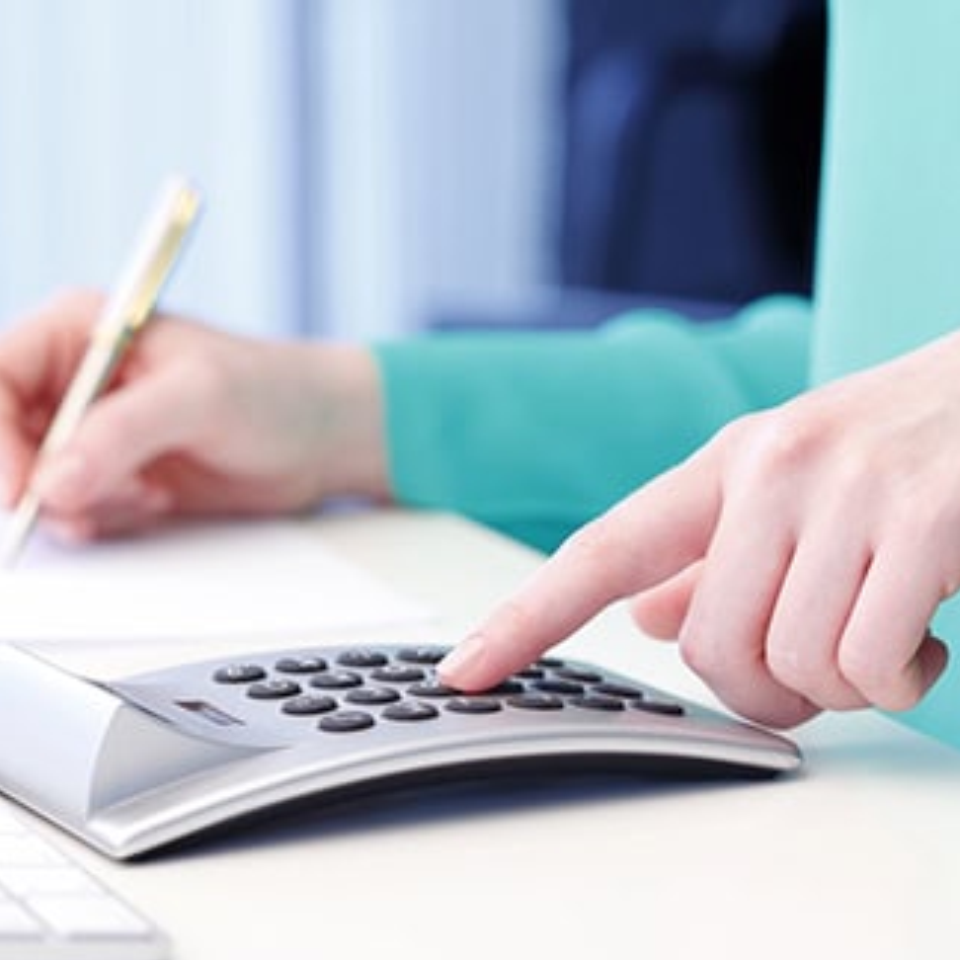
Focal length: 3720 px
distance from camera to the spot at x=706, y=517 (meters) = 0.843
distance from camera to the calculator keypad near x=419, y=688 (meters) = 0.825
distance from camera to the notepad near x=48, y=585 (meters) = 1.028
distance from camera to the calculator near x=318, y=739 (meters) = 0.794
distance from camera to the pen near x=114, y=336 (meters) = 1.112
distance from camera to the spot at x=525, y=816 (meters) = 0.805
